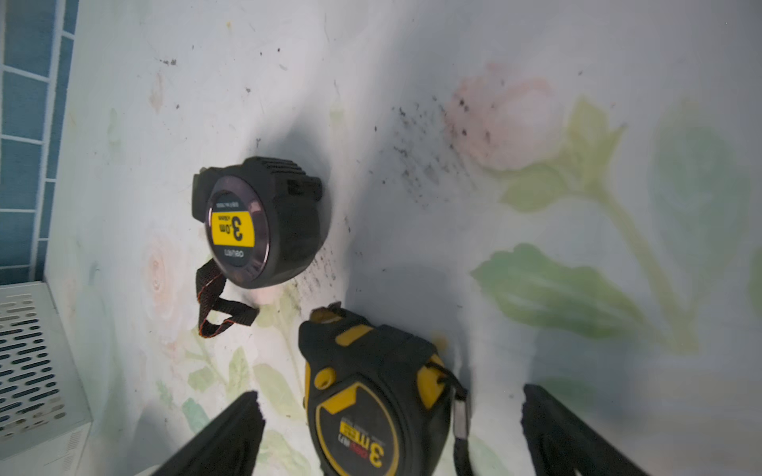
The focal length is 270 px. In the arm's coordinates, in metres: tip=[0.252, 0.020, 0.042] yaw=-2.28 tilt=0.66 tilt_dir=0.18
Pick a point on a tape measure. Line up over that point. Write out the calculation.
Tape measure: at (379, 384)
Going straight down, the gripper lands at: (386, 399)
Offset right in the image ≈ -0.002 m
Offset up in the image ≈ 0.006 m
Image right, in the arm's axes = (cos(yaw), sin(yaw)) = (cos(-2.28), sin(-2.28)) = (-0.651, -0.759)
Image up, in the arm's axes = (-sin(yaw), cos(yaw)) = (0.759, -0.651)
Move = offset right * image right + offset up * image up = -0.002 * (-0.651, -0.759) + 0.006 * (0.759, -0.651) = (0.006, -0.002) m
Goal = tip + move = (0.252, 0.020) + (0.006, -0.002) = (0.258, 0.018) m
Distance to move = sqrt(0.006^2 + (-0.002)^2) = 0.006 m
Lined up to begin with (within 0.02 m)? 0.006 < 0.02, so yes
